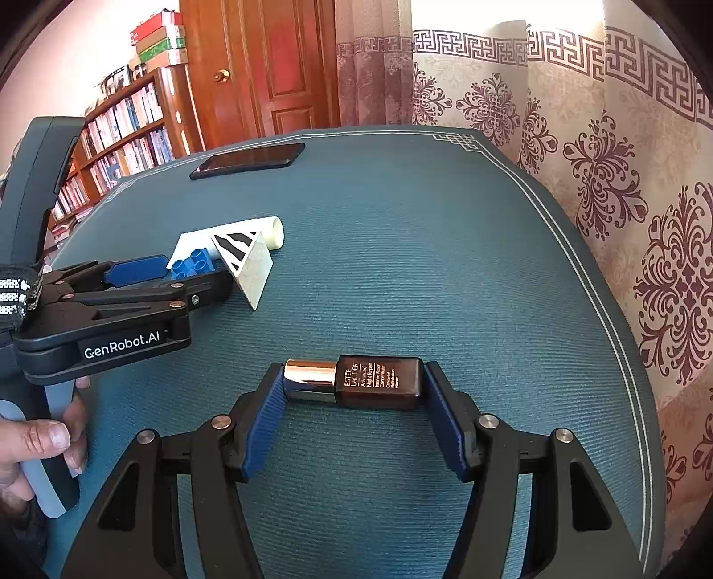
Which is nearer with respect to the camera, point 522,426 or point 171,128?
point 522,426

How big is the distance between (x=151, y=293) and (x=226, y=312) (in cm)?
6.0

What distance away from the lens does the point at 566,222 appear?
0.20 m

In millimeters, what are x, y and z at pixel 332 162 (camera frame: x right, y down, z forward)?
(-24, -160, 298)

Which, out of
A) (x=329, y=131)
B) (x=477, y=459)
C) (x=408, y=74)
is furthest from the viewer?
(x=408, y=74)

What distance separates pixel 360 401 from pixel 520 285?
0.13 meters

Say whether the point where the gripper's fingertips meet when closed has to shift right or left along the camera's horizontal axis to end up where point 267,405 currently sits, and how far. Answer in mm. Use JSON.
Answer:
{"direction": "left", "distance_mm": 31}

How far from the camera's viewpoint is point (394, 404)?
4.16 inches

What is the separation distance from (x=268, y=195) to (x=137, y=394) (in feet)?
0.70

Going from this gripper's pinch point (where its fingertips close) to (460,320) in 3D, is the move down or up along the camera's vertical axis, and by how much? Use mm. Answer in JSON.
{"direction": "up", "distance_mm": 24}

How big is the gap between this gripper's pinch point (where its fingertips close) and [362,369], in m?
0.02

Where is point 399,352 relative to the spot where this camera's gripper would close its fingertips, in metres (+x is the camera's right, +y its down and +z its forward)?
(0.023, -0.009, 0.004)

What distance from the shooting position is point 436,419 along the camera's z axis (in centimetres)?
9.1

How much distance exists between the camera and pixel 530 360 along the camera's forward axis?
12.2 centimetres

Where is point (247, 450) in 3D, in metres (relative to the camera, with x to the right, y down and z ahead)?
(-0.030, 0.044, 0.065)

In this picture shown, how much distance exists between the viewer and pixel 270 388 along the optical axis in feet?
0.31

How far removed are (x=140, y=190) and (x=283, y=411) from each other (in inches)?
19.04

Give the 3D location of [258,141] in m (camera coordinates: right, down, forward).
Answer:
(-0.164, -0.272, 0.402)

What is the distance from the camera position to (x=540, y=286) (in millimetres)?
154

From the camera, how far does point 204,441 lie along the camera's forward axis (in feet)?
0.21

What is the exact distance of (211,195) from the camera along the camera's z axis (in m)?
0.28

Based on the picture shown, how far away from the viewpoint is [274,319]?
0.499 ft

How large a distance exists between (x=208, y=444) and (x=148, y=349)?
0.06 metres

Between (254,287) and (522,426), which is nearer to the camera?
(522,426)

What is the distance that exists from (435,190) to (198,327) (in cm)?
23.0

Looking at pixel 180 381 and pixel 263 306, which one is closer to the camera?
pixel 180 381

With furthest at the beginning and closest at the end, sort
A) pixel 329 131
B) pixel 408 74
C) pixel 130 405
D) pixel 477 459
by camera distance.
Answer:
pixel 408 74, pixel 329 131, pixel 130 405, pixel 477 459
